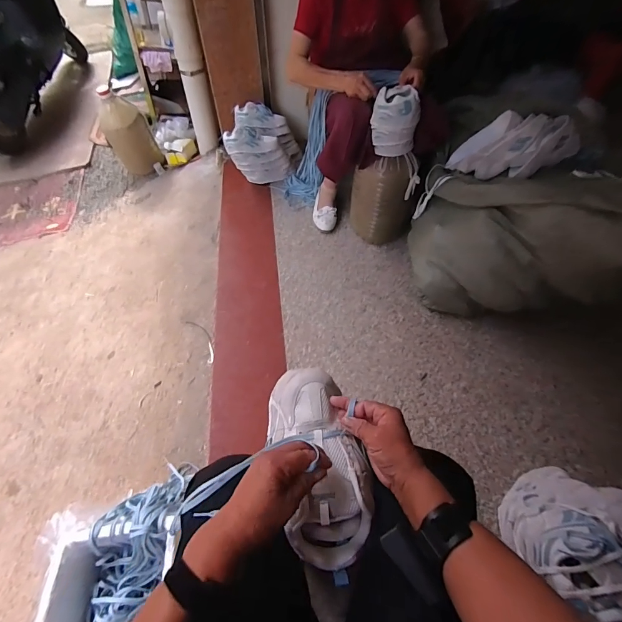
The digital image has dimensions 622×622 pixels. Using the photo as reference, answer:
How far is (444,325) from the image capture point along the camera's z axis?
43.51 inches

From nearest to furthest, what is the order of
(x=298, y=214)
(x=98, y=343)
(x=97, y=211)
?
(x=98, y=343)
(x=298, y=214)
(x=97, y=211)

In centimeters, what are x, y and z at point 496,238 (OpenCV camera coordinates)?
(50.1, -19.5, 95.6)

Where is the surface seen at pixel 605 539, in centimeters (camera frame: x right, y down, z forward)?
(44.5, 34.6, 53.4)

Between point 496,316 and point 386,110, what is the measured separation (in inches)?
27.42

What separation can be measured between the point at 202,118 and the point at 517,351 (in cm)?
160.0

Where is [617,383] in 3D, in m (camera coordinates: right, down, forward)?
(0.837, 0.197, 0.966)

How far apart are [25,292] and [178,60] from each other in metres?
1.097

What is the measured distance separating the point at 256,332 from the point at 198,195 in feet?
2.610

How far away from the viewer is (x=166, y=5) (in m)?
1.294

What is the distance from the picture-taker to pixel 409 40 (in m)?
1.137

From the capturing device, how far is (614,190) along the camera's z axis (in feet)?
2.346

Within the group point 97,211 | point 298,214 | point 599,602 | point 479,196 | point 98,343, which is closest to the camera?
point 599,602

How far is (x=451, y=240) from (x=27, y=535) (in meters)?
1.340

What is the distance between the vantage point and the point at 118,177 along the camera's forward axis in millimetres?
1749

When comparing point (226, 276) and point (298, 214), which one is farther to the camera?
point (298, 214)

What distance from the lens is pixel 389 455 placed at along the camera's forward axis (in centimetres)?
40.1

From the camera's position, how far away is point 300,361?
1046 millimetres

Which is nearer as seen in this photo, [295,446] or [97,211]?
[295,446]

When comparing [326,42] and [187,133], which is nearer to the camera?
[326,42]

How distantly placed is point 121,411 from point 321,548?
79.3cm

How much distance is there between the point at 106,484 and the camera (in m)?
0.903

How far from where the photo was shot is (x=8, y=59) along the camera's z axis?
5.558 feet
